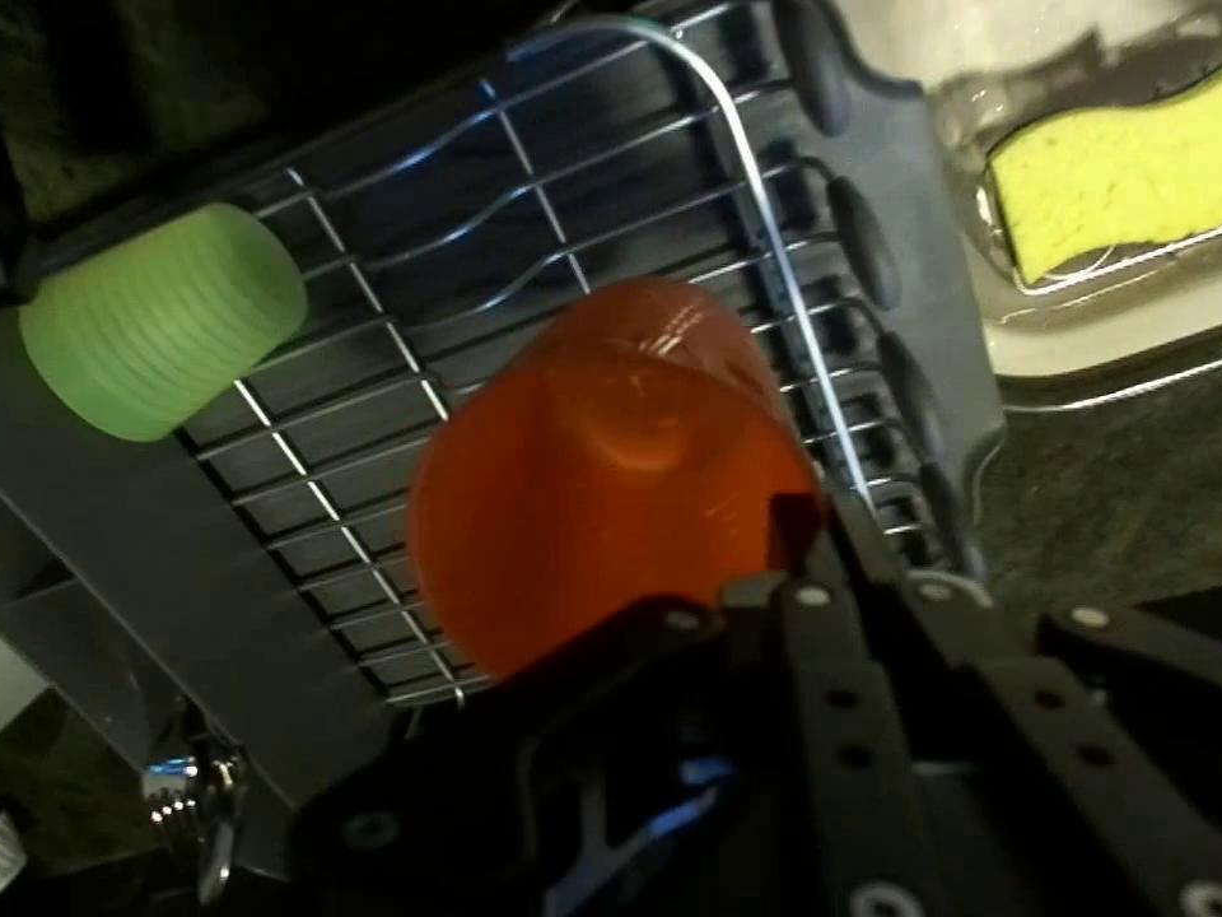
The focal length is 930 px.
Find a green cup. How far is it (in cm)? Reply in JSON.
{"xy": [161, 320], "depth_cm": 35.5}
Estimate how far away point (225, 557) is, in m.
0.46
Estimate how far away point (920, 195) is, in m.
0.39
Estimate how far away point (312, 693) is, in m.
0.50
